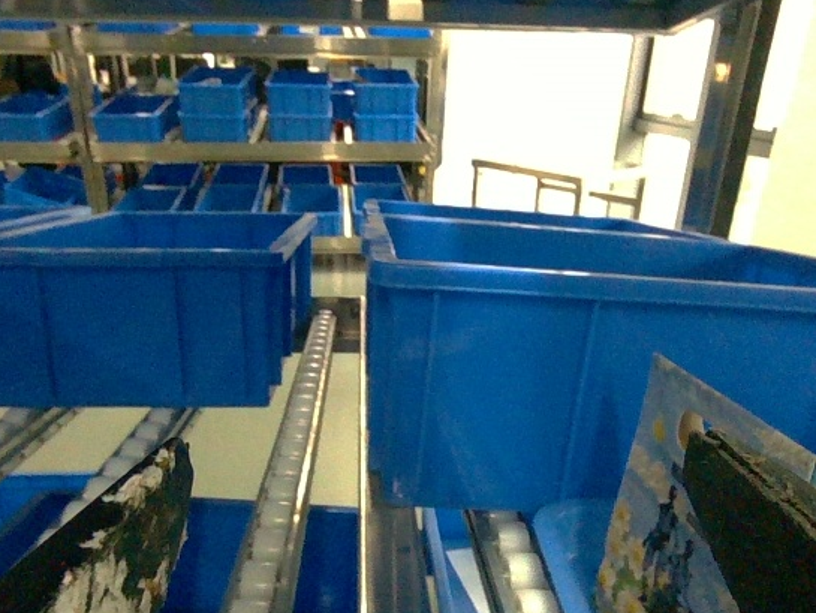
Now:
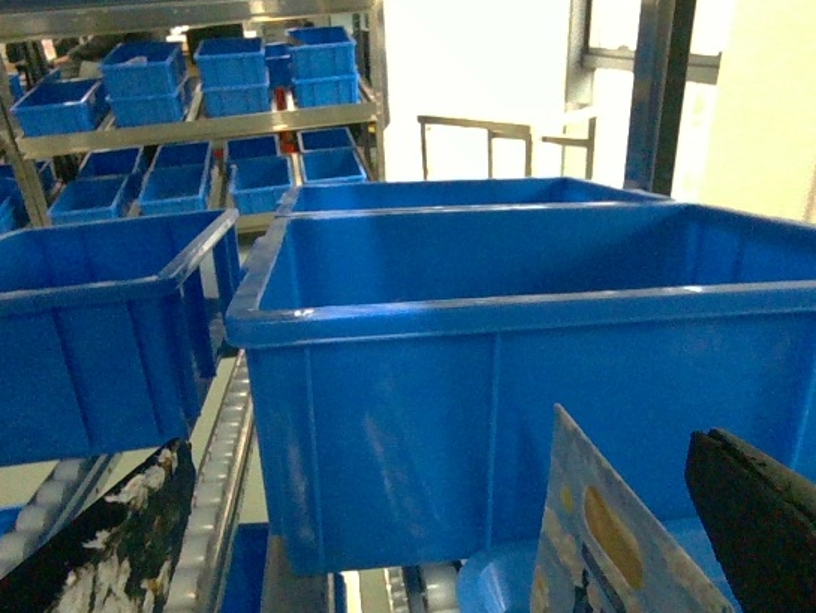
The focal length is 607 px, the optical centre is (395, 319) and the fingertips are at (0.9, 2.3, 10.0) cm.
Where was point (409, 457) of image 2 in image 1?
[505, 408]
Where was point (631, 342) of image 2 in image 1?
[708, 326]
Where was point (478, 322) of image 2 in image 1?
[583, 290]
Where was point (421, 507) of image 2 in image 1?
[508, 459]
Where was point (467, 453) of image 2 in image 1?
[555, 411]
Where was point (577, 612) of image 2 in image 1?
[660, 525]
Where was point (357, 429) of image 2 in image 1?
[465, 374]
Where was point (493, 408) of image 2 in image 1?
[583, 369]
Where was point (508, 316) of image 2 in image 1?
[609, 287]
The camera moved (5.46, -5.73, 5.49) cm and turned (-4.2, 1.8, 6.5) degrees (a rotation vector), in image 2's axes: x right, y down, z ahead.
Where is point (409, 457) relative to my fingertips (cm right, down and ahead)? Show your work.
In image 1: (505, 408)
Lens distortion: small
Without the rotation = (505, 408) rotated by (4.2, -1.8, -6.5) degrees = (491, 351)
Parallax in y = 351 − 457 = -106 px
Pixels from centre = 351 − 319 = 32 px
Depth = (focal length × move down − pixels from centre × move ahead) ÷ parallax = (607 × (-5.73) − 32 × 5.49) ÷ (-106) = (-3478.11 − 175.68) ÷ (-106) = -3653.79 ÷ (-106) = 34.5 cm
Right of the camera = (x − centre x) × depth ÷ focal length = (409 − 395) × 34.5 ÷ 607 = 0.8 cm
Down from the camera = (y − centre y) × depth ÷ focal length = (457 − 319) × 34.5 ÷ 607 = 7.8 cm
Offset = (right, down, depth) − fingertips = (0.8, 7.8, 34.5) − (0.9, 2.3, 10.0) = (-0.1, 5.5, 24.5) cm
Is that point where the fingertips would close? no
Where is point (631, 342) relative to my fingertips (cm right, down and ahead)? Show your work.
In image 1: (708, 326)
Lens distortion: small
Without the rotation = (708, 326) rotated by (4.2, -1.8, -6.5) degrees = (682, 248)
Parallax in y = 248 − 342 = -94 px
Pixels from centre = 248 − 319 = -71 px
Depth = (focal length × move down − pixels from centre × move ahead) ÷ parallax = (607 × (-5.73) − (-71) × 5.49) ÷ (-94) = (-3478.11 − (-389.79)) ÷ (-94) = -3088.32 ÷ (-94) = 32.9 cm
Right of the camera = (x − centre x) × depth ÷ focal length = (631 − 395) × 32.9 ÷ 607 = 12.8 cm
Down from the camera = (y − centre y) × depth ÷ focal length = (342 − 319) × 32.9 ÷ 607 = 1.2 cm
Offset = (right, down, depth) − fingertips = (12.8, 1.2, 32.9) − (0.9, 2.3, 10.0) = (11.9, -1.1, 22.9) cm
Is that point where the fingertips would close? no
